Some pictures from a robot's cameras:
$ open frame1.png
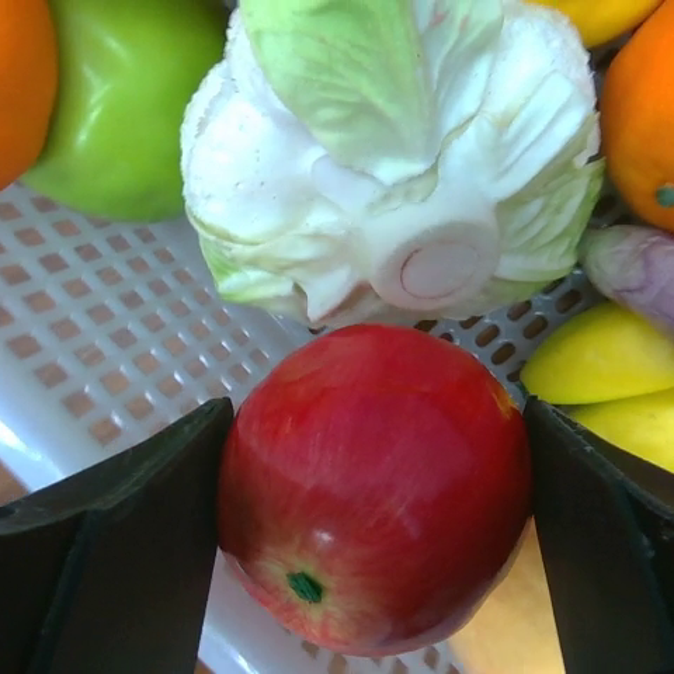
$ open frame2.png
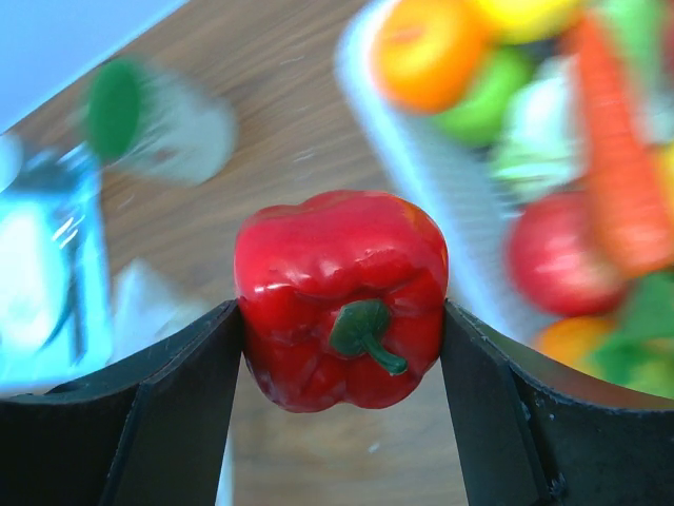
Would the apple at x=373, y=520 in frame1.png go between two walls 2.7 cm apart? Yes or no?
No.
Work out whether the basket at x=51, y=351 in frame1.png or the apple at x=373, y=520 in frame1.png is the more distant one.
basket
